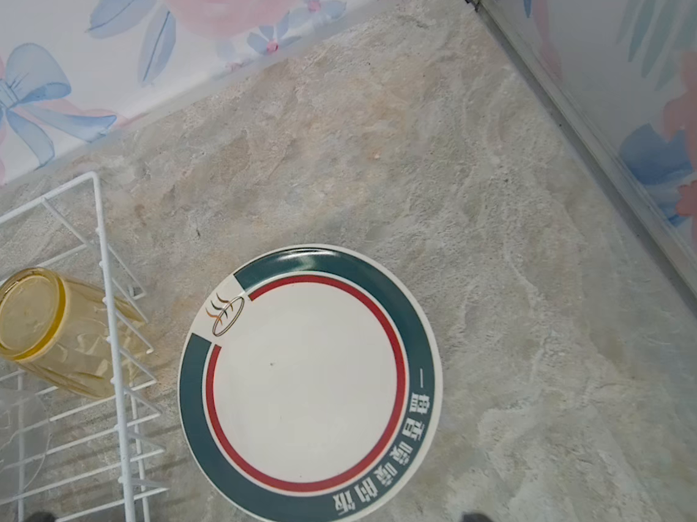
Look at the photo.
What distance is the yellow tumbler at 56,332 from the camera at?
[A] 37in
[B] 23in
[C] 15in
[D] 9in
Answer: [D]
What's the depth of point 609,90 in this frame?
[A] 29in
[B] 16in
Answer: [B]
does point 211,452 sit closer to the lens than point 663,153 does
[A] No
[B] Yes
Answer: [B]
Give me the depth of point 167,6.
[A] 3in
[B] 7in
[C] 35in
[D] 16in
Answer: [D]
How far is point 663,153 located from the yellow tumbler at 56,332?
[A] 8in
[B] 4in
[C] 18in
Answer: [C]
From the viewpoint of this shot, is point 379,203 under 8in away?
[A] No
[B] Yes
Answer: [A]
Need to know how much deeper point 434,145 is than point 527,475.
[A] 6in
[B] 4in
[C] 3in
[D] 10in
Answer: [B]
